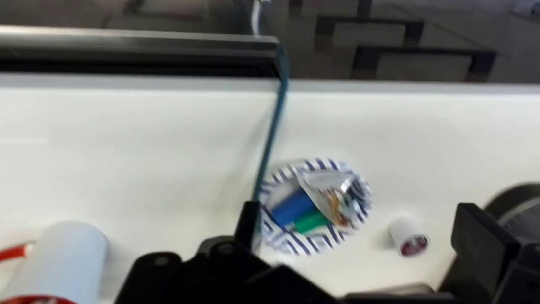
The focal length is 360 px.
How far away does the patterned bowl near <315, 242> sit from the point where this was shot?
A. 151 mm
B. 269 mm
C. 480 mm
C.

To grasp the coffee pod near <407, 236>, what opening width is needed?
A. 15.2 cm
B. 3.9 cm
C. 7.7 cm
B.

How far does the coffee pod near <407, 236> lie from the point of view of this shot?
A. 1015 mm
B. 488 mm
B.

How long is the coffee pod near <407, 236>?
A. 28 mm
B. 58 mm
B.

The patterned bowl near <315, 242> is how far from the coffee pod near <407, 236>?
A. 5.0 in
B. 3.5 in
A.

